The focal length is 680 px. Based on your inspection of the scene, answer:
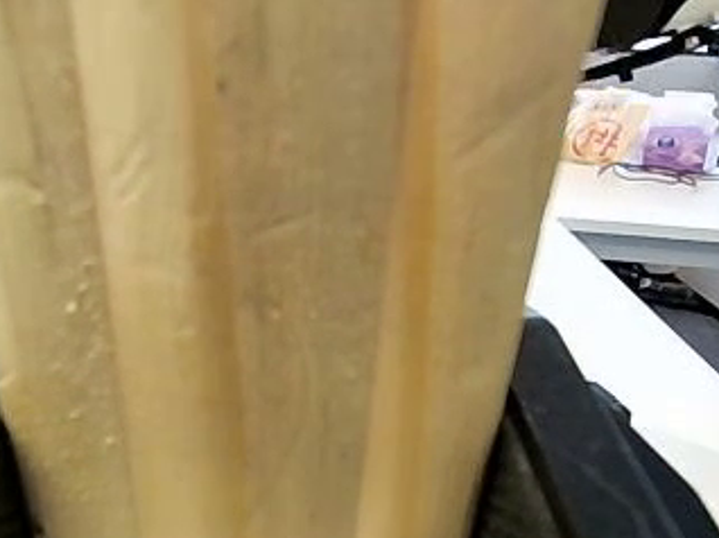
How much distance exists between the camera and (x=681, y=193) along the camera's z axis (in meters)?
1.067

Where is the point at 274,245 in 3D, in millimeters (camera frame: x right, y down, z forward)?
(-6, -2, 51)

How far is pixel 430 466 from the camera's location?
6.1cm

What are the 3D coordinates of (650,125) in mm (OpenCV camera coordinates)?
(481, -244, 1214)

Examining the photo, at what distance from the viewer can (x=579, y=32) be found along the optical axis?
0.166 feet

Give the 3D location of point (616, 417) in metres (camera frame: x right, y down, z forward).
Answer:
(0.022, 0.013, 0.063)

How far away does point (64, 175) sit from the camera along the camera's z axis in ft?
0.156

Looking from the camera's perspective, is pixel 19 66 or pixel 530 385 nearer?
pixel 19 66

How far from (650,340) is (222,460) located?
1.664 ft

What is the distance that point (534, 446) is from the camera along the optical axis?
0.059 meters

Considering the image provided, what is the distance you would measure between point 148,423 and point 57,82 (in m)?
0.028

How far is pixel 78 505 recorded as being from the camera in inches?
2.35

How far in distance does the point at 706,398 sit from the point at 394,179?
0.454m

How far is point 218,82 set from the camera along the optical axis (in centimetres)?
4.4

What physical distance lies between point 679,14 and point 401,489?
31.6cm

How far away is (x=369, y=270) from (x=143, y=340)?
0.018m

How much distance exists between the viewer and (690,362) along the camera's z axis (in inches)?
19.26

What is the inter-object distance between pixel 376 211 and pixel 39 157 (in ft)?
0.082

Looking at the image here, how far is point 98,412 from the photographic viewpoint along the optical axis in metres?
0.055
